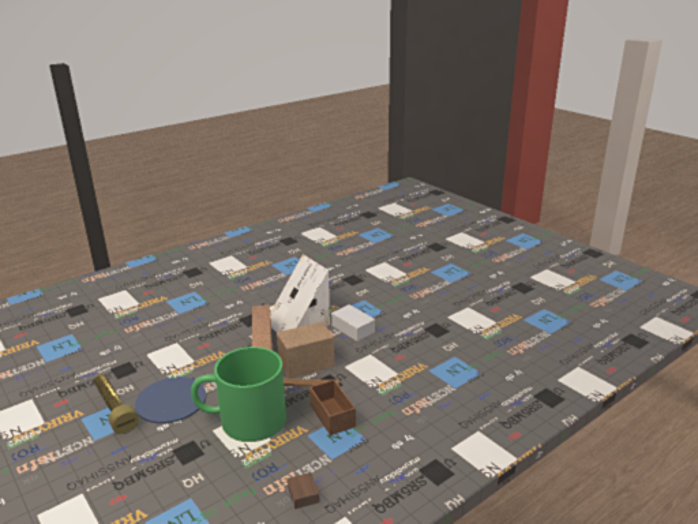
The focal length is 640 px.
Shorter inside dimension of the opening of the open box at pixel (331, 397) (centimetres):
3.6
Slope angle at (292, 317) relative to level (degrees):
52
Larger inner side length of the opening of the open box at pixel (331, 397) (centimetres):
6.8
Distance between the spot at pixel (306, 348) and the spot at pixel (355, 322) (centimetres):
13.1
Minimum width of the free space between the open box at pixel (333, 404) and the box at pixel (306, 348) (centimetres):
7.1
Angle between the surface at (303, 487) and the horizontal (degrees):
0
